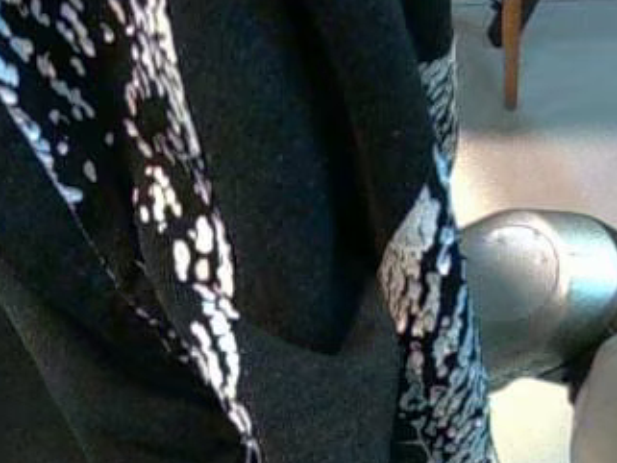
> What's the distance to the spot at [54, 292] from the camera position?
[A] 0.103 m
[B] 0.176 m
A
> Depth estimate for the spot at [49, 77], please.
[A] 0.277 m
[B] 0.158 m
[C] 0.051 m
[D] 0.090 m
D
> Depth of the spot at [364, 344] from the viewer?
[A] 0.140 m
[B] 0.081 m
B
